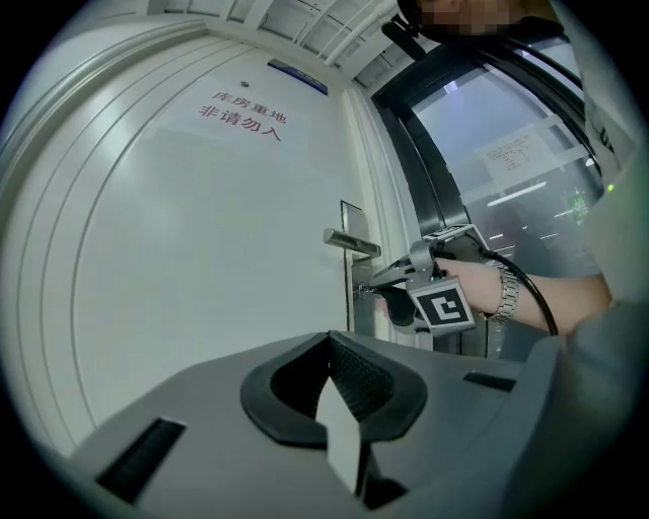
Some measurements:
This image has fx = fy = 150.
The handle located at (349, 240) appears at a camera distance of 228mm.
Point (267, 243) lies at roughly 221mm from the camera.
In this image, the depth of point (211, 304) is roughly 159mm.
